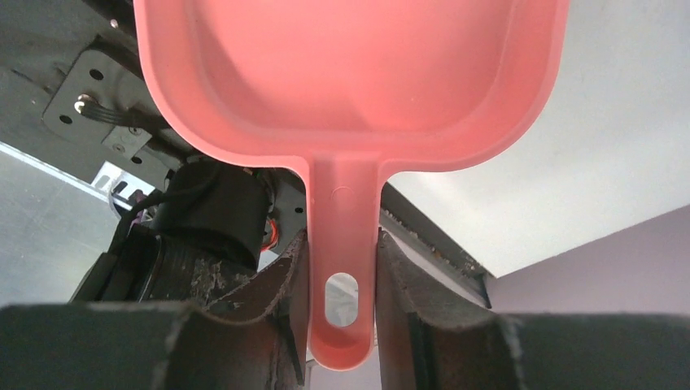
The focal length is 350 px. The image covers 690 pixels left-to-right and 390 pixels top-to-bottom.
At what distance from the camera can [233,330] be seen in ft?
0.141

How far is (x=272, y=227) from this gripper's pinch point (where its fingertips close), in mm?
139

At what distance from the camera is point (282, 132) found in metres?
0.138

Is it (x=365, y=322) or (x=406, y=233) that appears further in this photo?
(x=406, y=233)

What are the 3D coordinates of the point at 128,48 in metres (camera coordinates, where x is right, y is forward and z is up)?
(-0.111, 0.176, 0.075)

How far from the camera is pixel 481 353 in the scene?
0.041m

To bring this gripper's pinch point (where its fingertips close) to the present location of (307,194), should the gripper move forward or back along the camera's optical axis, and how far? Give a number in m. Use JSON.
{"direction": "back", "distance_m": 0.026}

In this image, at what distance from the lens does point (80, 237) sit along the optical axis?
282mm

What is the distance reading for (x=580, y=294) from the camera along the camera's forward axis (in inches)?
13.42

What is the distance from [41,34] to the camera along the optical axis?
0.551ft

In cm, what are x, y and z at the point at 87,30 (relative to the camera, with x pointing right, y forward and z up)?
(-12.6, 16.8, 8.0)

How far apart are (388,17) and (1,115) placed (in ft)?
0.724

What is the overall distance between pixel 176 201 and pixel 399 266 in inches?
5.54

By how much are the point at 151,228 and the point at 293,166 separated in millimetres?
98

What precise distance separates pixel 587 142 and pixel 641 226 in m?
0.132

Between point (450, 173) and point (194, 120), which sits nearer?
point (194, 120)

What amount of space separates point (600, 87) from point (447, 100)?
126 mm

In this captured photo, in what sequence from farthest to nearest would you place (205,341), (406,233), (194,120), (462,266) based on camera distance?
1. (462,266)
2. (406,233)
3. (194,120)
4. (205,341)

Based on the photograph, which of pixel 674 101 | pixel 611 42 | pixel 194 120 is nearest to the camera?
pixel 194 120

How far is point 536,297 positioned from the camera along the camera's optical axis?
14.45 inches

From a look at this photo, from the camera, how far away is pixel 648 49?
0.184 metres

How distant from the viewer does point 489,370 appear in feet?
0.128

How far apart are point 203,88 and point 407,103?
0.078 m

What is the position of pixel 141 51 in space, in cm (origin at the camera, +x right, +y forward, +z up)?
(-6.5, 10.9, 4.5)

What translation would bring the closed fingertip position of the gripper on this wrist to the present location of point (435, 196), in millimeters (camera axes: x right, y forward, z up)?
(67, 114, 16)

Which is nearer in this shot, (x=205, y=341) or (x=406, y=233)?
(x=205, y=341)

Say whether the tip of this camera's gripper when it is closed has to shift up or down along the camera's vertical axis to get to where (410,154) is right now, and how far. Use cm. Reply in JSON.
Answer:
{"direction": "up", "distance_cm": 3.1}
